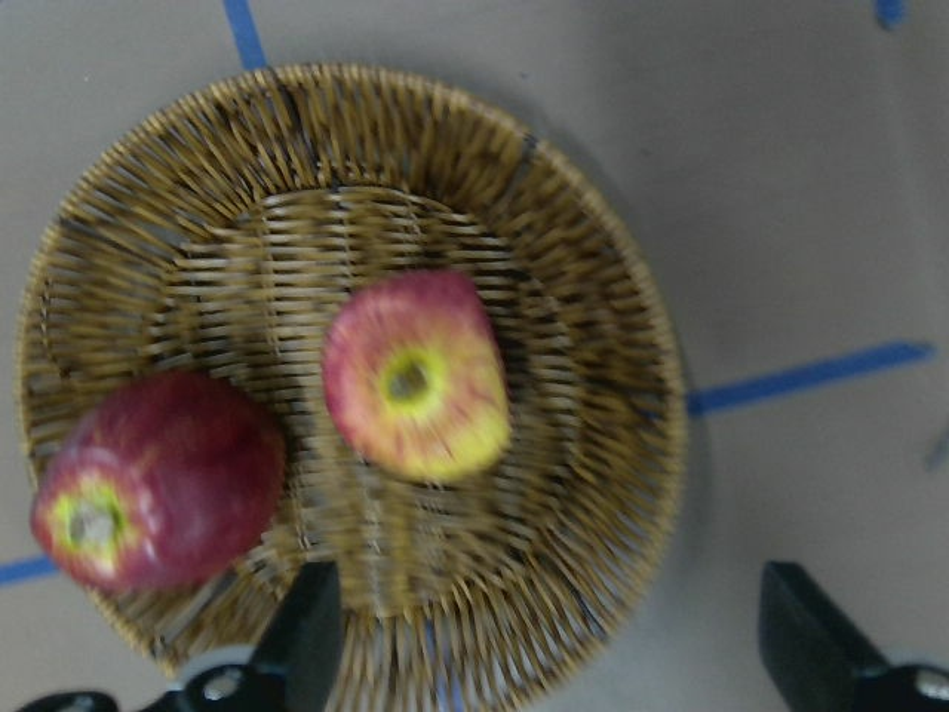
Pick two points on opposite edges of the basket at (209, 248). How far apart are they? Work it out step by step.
Actual span ≈ 25.6 cm
Opposite edges: (20, 388), (682, 388)
Span in pixels = 682 - 20 = 662 px
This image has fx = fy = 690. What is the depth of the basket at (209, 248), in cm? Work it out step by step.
Distance from the camera = focal length × actual span / span in pixels = 690 × 25.6 / 662 = 26.7 cm
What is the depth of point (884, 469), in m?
0.292
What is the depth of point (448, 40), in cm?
27.2
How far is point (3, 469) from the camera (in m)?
0.325
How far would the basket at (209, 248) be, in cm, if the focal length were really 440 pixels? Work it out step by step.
Distance from the camera = focal length × actual span / span in pixels = 440 × 25.6 / 662 = 17.0 cm
